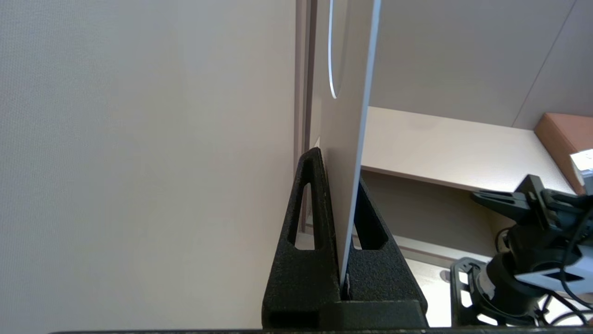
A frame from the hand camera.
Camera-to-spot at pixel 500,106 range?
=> 1281 millimeters
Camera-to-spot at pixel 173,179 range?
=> 400 millimeters
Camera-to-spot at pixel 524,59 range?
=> 1158 millimeters
